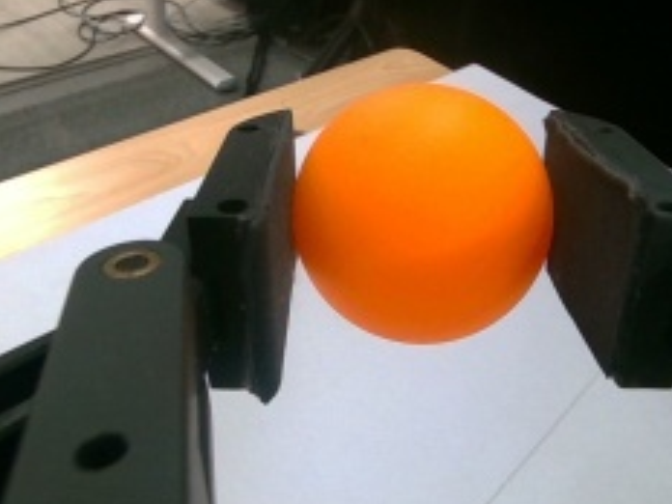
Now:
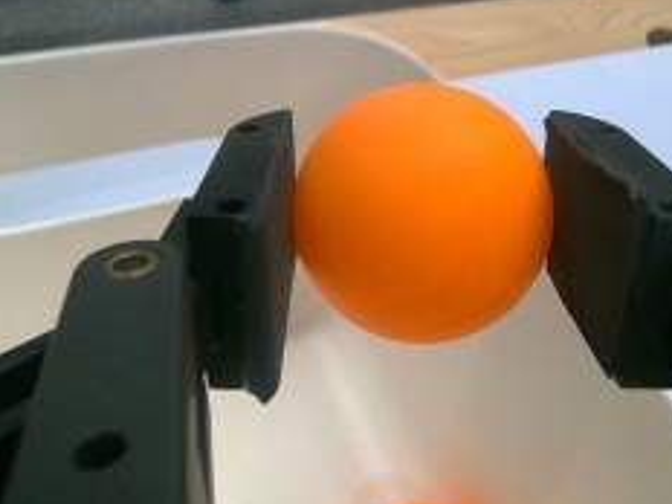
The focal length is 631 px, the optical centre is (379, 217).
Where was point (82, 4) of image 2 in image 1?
out of view
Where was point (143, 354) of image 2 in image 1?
on the gripper
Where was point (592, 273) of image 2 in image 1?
on the gripper
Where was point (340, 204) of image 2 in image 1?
moved
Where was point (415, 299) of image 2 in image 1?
moved
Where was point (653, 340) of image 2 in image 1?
on the gripper
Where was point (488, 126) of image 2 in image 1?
moved
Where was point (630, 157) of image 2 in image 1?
on the gripper
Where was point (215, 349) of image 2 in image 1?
on the gripper
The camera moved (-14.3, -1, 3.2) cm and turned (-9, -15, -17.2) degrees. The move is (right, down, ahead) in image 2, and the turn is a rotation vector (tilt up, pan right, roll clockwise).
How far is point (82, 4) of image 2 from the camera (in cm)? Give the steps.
In image 1: out of view, so can't triangulate
Estimated depth ≈ 143.1 cm
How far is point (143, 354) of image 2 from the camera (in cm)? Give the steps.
In image 1: it moves with the camera, so can't triangulate
Estimated depth ≈ 6.2 cm
